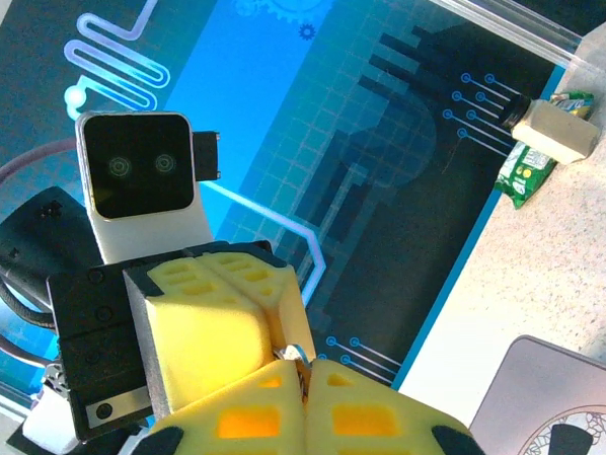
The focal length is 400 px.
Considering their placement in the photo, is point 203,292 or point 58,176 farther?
point 58,176

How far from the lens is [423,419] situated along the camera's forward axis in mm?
64

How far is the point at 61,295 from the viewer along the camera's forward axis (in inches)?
5.70

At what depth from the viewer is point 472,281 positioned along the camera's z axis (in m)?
0.602

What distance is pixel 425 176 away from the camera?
72.9cm

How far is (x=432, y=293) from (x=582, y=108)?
0.373 m

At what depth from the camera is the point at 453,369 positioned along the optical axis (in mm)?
531

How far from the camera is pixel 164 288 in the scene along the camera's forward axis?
12.1 cm

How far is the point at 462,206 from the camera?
0.731 meters

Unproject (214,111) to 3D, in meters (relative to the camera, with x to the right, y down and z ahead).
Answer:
(-0.162, -0.211, 0.726)

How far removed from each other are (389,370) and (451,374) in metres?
0.223

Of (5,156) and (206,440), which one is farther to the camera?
(5,156)

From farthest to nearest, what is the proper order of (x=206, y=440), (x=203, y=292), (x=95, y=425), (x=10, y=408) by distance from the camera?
(x=10, y=408), (x=95, y=425), (x=203, y=292), (x=206, y=440)

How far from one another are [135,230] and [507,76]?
2.510ft

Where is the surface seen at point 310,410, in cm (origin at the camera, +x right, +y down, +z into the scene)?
(0.1, 3.1, 6.7)

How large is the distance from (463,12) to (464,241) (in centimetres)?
40.9

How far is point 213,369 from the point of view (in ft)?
0.345

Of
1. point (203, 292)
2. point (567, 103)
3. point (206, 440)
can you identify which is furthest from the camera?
point (567, 103)

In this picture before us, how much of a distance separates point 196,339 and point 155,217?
0.262 ft

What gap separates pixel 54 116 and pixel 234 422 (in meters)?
0.826

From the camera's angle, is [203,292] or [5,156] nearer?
[203,292]

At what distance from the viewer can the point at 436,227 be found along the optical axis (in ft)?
2.400

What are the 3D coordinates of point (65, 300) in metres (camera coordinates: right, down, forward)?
(-0.089, 0.027, 0.145)
